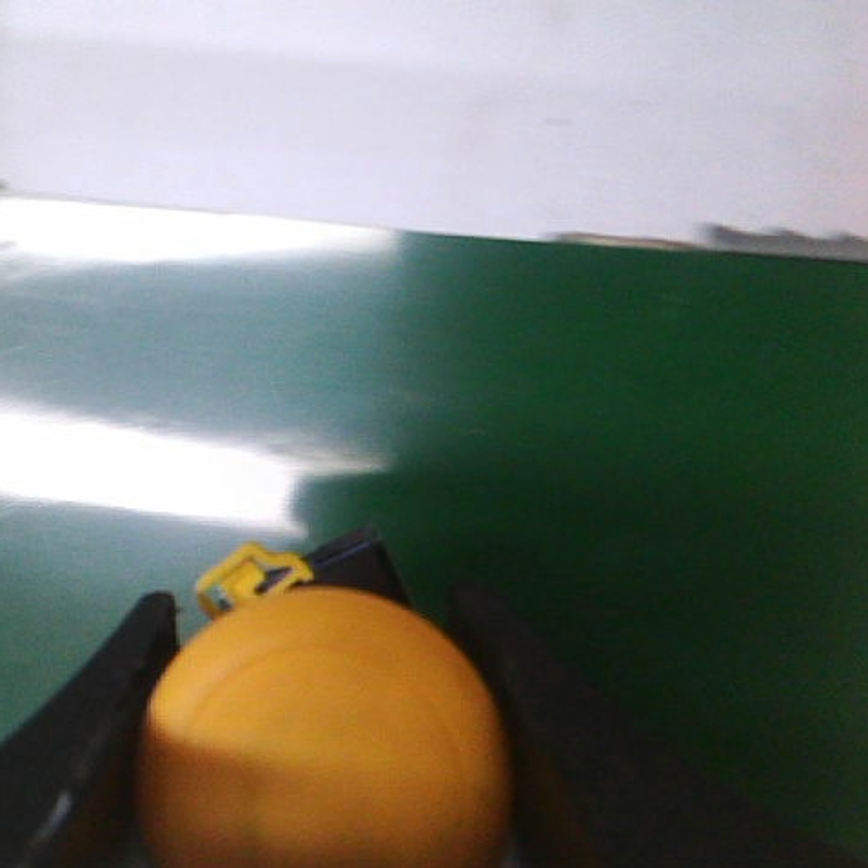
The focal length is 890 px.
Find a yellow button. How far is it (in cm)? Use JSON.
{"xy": [324, 736], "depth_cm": 8.3}
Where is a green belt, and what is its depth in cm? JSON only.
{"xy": [641, 456], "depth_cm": 19.8}
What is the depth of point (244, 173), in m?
0.282
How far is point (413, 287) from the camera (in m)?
0.204
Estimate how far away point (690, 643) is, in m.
0.194
